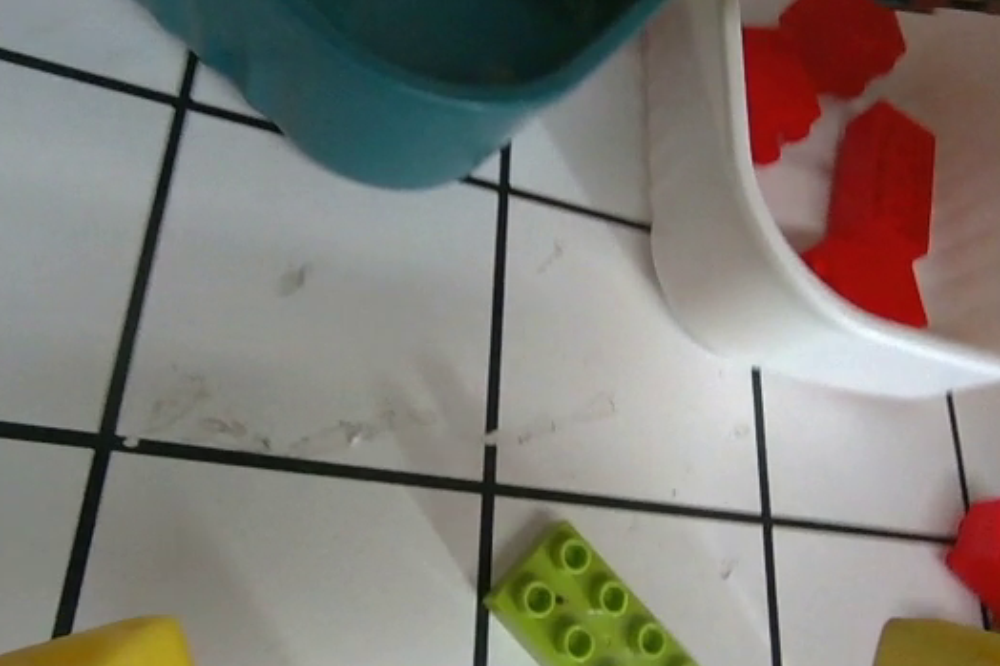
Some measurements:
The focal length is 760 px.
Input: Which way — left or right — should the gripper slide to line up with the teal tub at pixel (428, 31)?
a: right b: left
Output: b
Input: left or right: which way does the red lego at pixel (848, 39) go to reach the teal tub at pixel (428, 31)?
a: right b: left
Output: b
